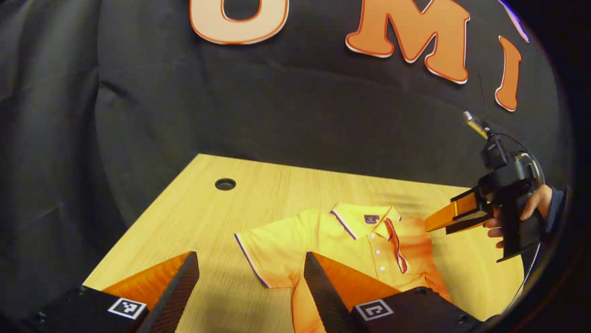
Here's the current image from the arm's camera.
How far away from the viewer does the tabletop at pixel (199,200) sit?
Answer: 46.1 cm.
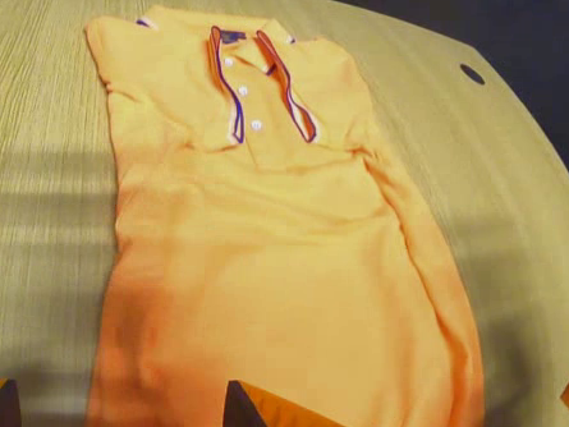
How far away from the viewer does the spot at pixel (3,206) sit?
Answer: 22.1 cm.
